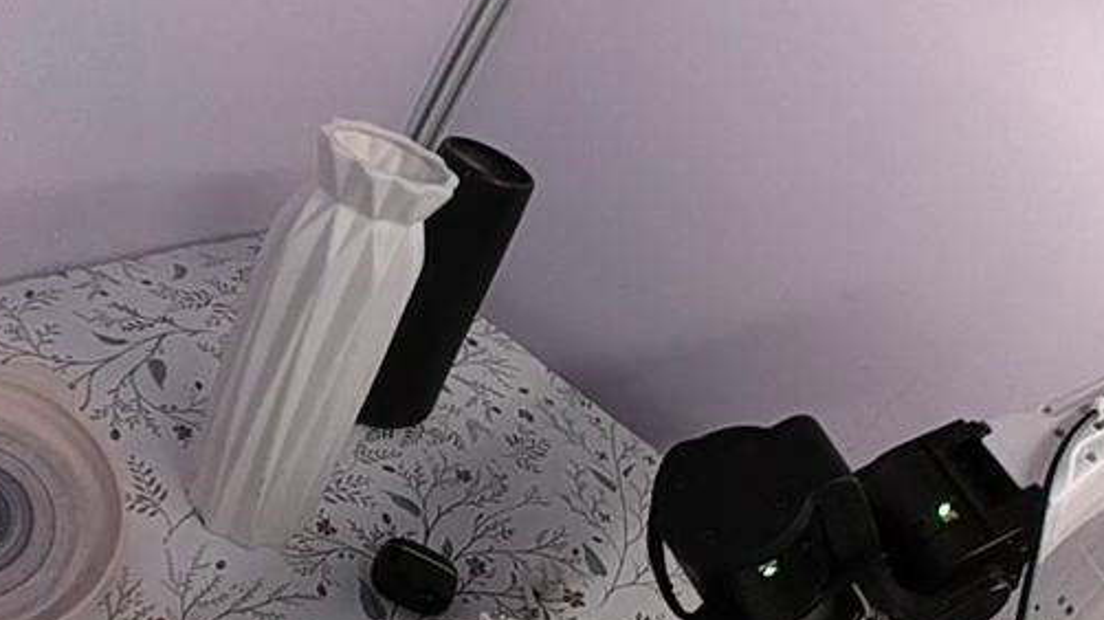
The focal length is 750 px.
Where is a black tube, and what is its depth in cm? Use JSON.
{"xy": [471, 231], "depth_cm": 48.3}
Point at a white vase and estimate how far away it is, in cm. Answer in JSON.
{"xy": [344, 249], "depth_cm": 31.5}
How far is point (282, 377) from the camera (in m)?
0.34
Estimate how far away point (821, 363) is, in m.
0.72
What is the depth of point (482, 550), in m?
0.51
